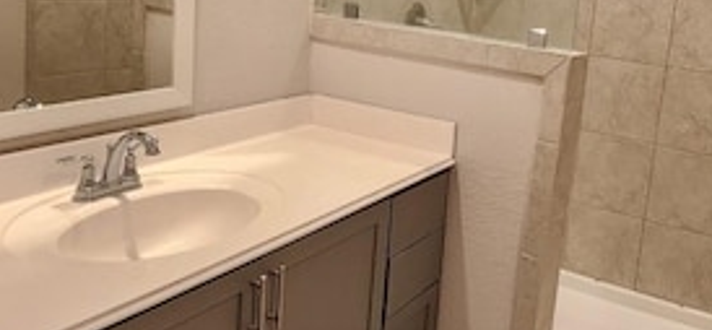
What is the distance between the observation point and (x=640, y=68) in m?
2.40

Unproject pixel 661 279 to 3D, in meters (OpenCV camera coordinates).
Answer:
(1.18, 0.44, 2.55)

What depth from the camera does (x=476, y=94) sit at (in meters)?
1.76

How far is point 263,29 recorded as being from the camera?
74.6 inches

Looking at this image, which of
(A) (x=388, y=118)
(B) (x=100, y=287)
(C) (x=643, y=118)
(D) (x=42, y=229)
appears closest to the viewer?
(B) (x=100, y=287)

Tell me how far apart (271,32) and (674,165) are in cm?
155

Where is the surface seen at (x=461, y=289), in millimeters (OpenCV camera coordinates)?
(301, 335, 1907)

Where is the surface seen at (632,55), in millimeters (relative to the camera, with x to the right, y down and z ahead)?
(1039, -406, 2397)

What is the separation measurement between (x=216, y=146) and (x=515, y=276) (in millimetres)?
849

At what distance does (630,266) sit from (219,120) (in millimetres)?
1707

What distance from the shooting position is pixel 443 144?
1.83m

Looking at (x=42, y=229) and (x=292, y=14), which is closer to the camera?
(x=42, y=229)

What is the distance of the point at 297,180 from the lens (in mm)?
1614

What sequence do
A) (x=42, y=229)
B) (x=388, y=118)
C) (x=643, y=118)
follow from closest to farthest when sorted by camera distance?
(x=42, y=229), (x=388, y=118), (x=643, y=118)

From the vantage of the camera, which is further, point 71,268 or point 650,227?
point 650,227

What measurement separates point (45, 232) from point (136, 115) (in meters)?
0.39

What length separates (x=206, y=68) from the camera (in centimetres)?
178

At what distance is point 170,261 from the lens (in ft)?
4.01

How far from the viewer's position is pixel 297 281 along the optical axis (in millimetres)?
1409

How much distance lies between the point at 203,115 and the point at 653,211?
170 centimetres

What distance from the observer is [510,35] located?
5.78ft

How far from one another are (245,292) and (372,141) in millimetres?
748

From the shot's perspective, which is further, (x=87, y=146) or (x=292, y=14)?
(x=292, y=14)
